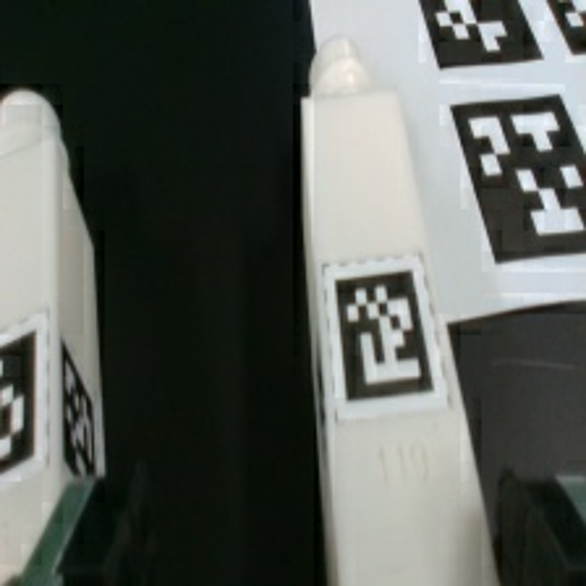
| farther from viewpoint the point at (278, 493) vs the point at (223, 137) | point at (223, 137) |
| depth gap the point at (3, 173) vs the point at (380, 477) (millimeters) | 34 |
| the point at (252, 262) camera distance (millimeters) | 145 |
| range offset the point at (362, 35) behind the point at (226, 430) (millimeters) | 66 |
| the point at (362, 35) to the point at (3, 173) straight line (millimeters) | 142 |
